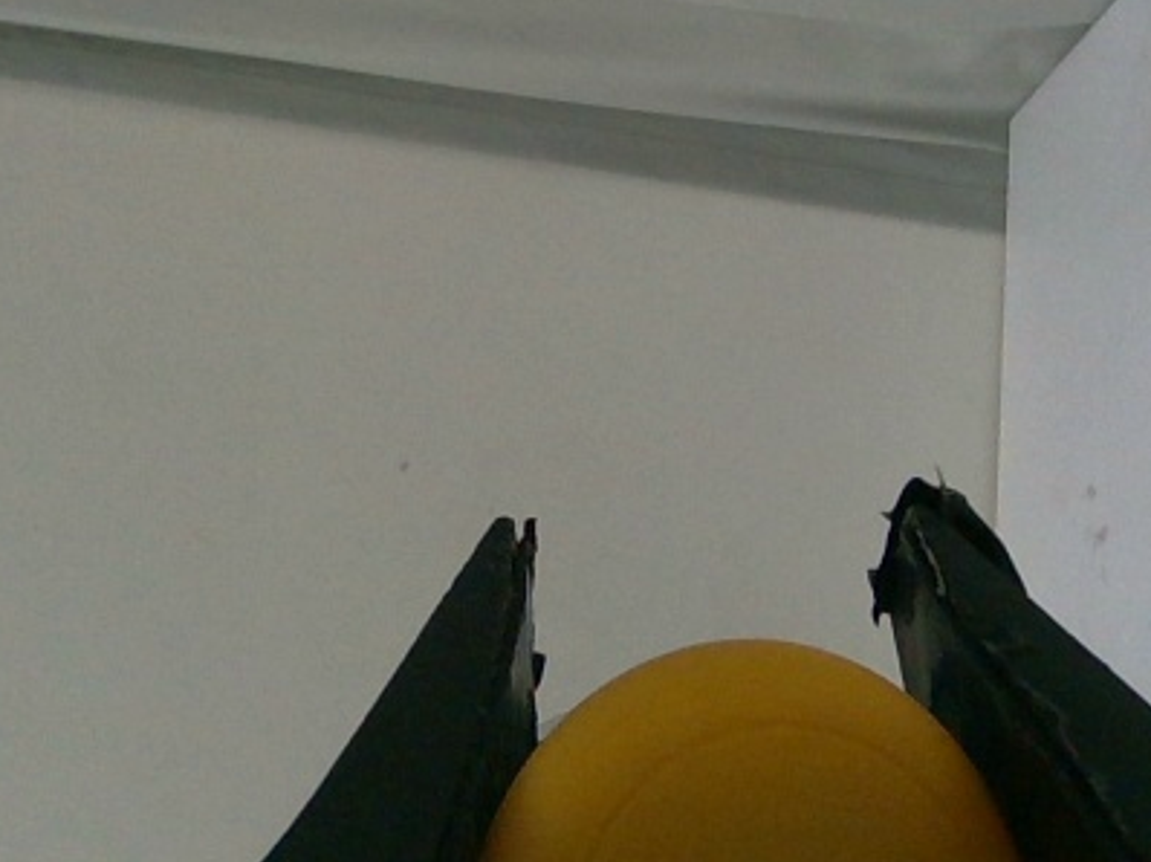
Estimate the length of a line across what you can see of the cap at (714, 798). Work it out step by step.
True span: about 3.1 cm
Endpoints: (510, 798), (990, 798)
Span in the image = 990 - 510 = 480 px
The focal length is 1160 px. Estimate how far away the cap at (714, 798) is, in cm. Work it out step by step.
Depth = focal length * true span / span in the image = 1160 * 3.1 / 480 = 7.5 cm
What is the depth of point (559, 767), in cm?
7.3
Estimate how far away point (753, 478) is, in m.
0.801
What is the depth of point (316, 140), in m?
0.871
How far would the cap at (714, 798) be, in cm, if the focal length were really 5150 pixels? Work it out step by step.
Depth = focal length * true span / span in the image = 5150 * 3.1 / 480 = 33.3 cm
